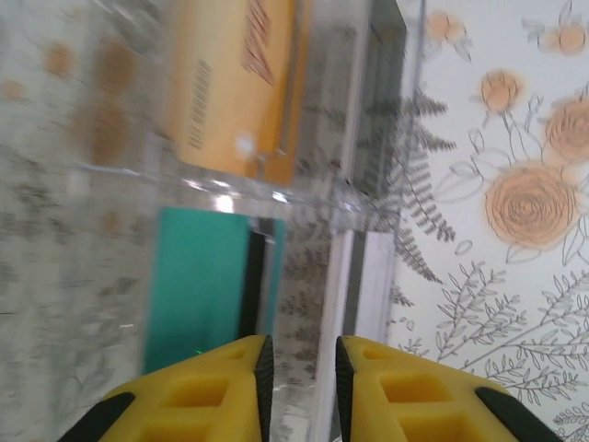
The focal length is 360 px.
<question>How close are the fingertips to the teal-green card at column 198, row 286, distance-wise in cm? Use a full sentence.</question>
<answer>The gap from the gripper tips to the teal-green card at column 198, row 286 is around 4.1 cm.</answer>
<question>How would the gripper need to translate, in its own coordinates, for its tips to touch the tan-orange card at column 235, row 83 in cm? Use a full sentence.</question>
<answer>Seen from the gripper's frame, the fingertips reach the tan-orange card at column 235, row 83 by moving 2.2 cm left, 6.2 cm up and 5.2 cm forward.</answer>
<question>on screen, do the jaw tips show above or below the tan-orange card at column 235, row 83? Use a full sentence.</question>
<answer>The jaw tips appear below the tan-orange card at column 235, row 83 in the image.</answer>
